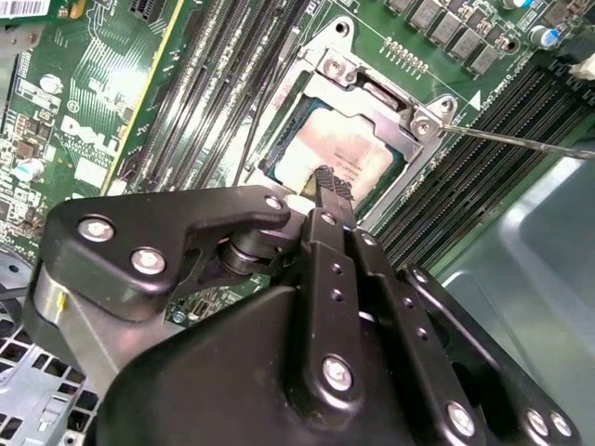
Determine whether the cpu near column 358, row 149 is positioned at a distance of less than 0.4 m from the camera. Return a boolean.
true

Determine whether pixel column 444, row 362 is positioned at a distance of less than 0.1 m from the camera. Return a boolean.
true

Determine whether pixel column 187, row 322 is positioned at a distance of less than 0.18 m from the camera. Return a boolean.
false

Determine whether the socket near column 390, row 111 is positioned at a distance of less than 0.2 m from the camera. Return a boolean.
true

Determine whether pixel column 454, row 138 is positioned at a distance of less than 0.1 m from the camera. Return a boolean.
false

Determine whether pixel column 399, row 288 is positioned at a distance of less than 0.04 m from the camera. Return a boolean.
false

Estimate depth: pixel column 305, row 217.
In camera coordinates, pixel column 305, row 217 has a depth of 0.126 m.

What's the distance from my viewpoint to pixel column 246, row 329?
The camera sees pixel column 246, row 329 at a depth of 0.072 m.

